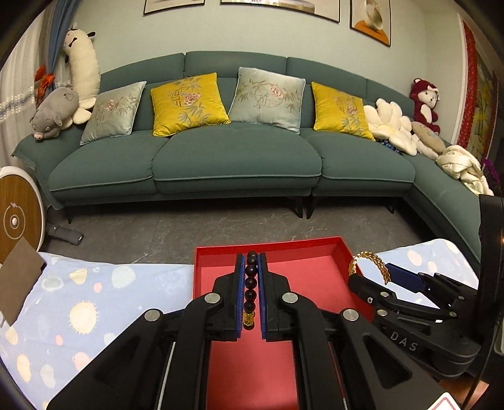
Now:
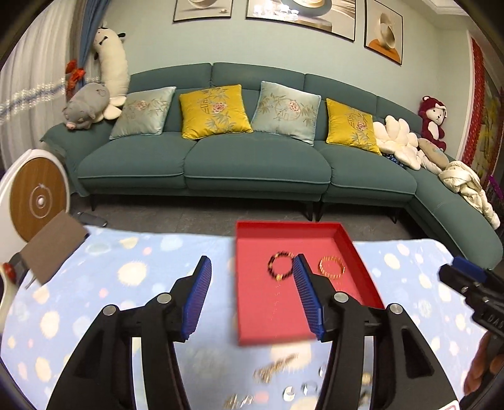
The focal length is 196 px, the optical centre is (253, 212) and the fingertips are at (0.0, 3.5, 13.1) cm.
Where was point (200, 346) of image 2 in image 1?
out of view
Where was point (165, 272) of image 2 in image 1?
[117, 316]
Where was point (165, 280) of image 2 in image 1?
[117, 327]
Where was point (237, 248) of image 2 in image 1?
[198, 282]
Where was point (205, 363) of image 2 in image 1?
out of view
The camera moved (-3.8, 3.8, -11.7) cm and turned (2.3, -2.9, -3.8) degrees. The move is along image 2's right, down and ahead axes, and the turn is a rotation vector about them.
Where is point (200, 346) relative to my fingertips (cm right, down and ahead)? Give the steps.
Match in image 1: out of view, so can't triangulate
Depth by eye ≈ 22.8 cm
Right of the camera ≈ -7.6 cm
Down from the camera ≈ 19.6 cm
From the fingertips = (right, down, depth) − fingertips = (-7.6, 19.6, 22.8) − (0.0, 3.5, 13.1) = (-7.6, 16.1, 9.7) cm
Between the fingers? no
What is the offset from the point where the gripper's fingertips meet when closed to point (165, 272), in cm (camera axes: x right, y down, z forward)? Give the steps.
Match in image 1: (117, 316)
Lens distortion: too large to triangulate
Depth by eye ≈ 32.6 cm
Right of the camera ≈ -16.3 cm
Down from the camera ≈ 11.3 cm
From the fingertips = (right, down, depth) − fingertips = (-16.3, 11.3, 32.6) − (0.0, 3.5, 13.1) = (-16.3, 7.8, 19.5) cm
Between the fingers? no
